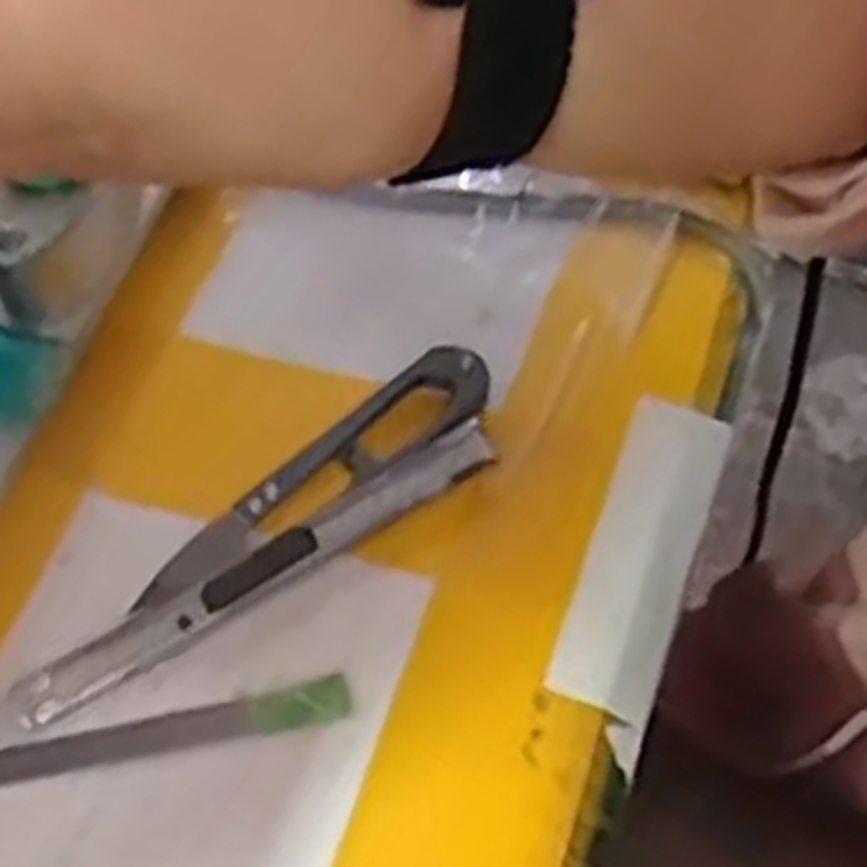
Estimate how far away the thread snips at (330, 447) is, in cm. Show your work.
Edge pixels: (129, 609), (490, 390)
Actual size: about 10.0 cm
Apparent size = sqrt((490 - 129)^2 + (609 - 390)^2) = 422 px
Focal length: about 1500 px
Distance = focal length * actual size / apparent size = 1500 * 10.0 / 422 = 35.5 cm
